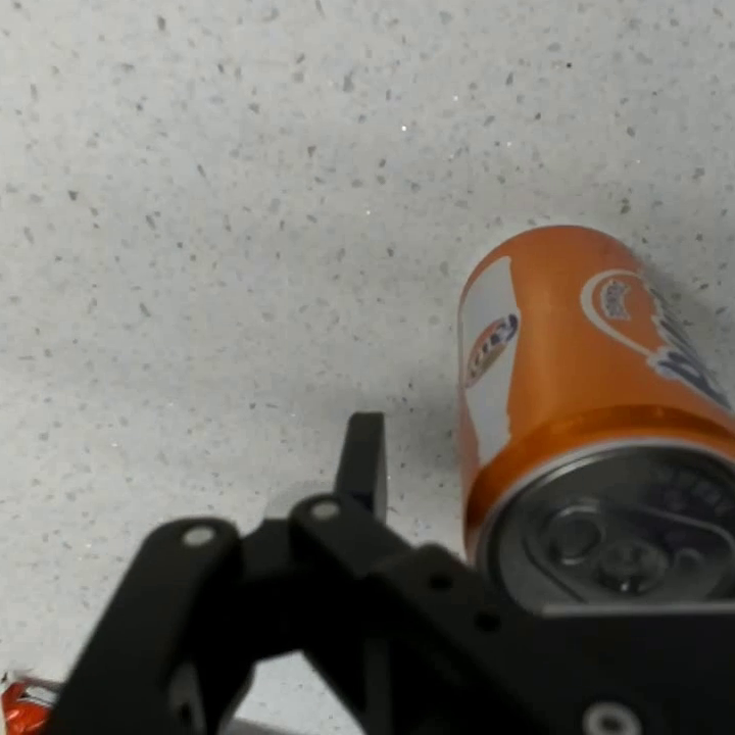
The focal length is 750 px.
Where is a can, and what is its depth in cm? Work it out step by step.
Location: (620, 508)
Opposite edges: (459, 421), (732, 411)
Size in pixels = sqrt((732 - 459)^2 + (421 - 411)^2) = 273 px
Actual size: about 5.2 cm
Depth = focal length * actual size / size in pixels = 750 * 5.2 / 273 = 14.3 cm
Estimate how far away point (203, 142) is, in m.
0.198
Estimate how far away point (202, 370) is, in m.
0.231
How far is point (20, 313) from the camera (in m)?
0.224
